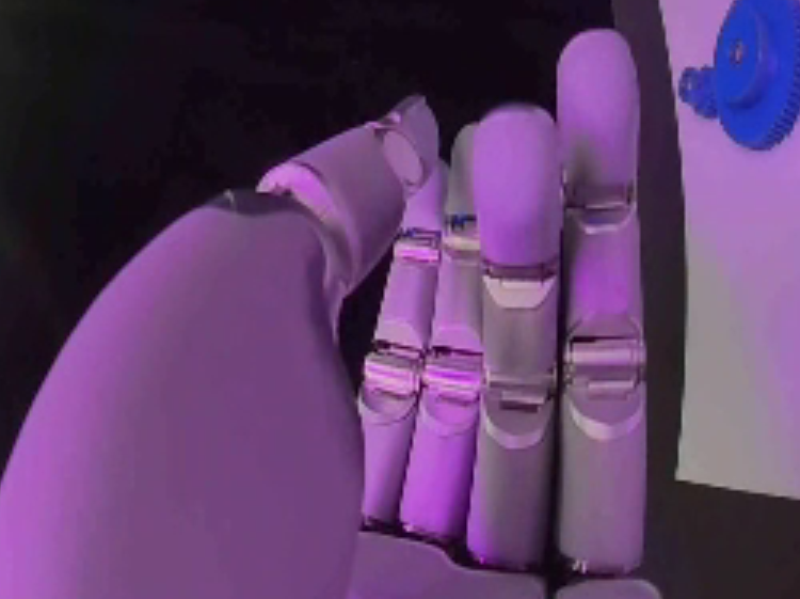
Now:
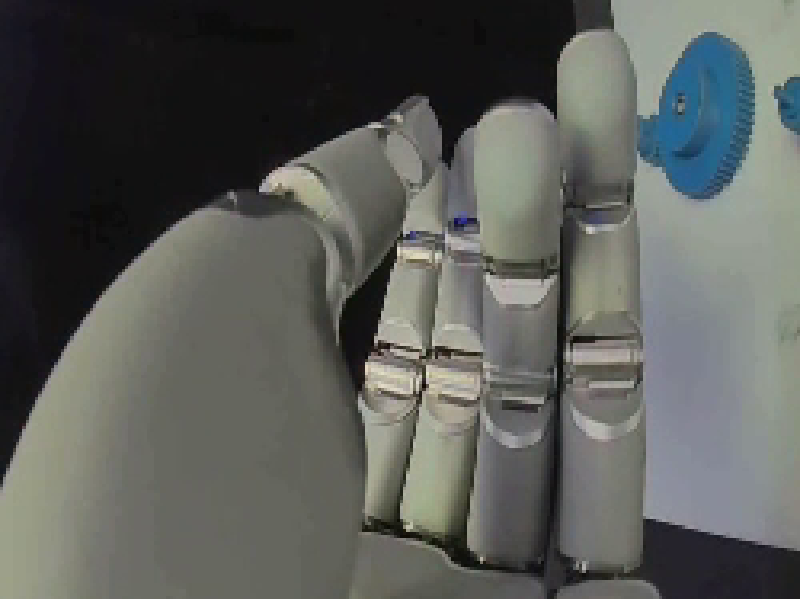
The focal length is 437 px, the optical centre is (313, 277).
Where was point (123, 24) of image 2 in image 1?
[139, 14]
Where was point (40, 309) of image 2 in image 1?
[66, 305]
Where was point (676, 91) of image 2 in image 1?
[732, 39]
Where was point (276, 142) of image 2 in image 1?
[301, 123]
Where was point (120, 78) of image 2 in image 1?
[138, 68]
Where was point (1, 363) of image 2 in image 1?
[28, 362]
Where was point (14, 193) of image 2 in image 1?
[36, 191]
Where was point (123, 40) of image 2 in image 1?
[140, 30]
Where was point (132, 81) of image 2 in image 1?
[152, 71]
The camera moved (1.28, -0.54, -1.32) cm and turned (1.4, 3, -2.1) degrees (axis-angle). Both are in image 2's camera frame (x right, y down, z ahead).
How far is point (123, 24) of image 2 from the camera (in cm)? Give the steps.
Match in image 1: (139, 14)
Lens distortion: too large to triangulate
Estimated depth ≈ 82.3 cm
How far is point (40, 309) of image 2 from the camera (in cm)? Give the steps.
Match in image 1: (66, 305)
Lens distortion: too large to triangulate
Estimated depth ≈ 72.0 cm
